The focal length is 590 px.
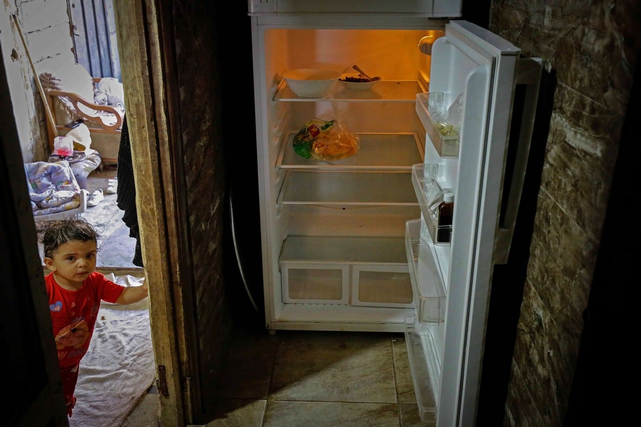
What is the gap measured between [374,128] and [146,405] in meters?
1.71

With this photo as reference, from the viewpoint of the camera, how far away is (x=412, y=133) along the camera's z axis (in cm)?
303

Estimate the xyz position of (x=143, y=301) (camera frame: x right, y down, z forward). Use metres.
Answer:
(-0.95, 0.47, 3.17)

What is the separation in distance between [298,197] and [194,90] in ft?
3.31

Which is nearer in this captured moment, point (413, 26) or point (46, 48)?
point (413, 26)

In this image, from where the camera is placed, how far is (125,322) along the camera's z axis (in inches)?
117

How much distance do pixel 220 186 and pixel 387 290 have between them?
0.95 metres

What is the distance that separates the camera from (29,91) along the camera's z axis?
4.79 m

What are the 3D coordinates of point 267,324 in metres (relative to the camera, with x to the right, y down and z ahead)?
(-0.25, 0.52, 2.79)

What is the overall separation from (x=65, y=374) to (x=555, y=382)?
1.61 meters

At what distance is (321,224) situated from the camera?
3.15m

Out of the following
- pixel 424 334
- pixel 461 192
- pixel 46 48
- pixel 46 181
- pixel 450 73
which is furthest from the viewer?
pixel 46 48

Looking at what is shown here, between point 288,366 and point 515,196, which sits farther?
point 288,366

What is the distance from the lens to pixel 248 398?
7.88 ft

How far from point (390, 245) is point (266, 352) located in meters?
0.82

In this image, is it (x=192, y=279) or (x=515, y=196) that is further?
(x=192, y=279)

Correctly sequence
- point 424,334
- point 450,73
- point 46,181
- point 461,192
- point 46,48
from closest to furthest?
1. point 461,192
2. point 450,73
3. point 424,334
4. point 46,181
5. point 46,48

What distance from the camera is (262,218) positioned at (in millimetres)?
2590

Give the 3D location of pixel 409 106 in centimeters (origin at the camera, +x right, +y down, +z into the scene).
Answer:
(45, -54, 300)

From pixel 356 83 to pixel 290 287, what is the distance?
1.01 m

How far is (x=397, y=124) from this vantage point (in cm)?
306

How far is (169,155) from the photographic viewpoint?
1.86 m

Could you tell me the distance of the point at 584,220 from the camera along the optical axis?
1294mm
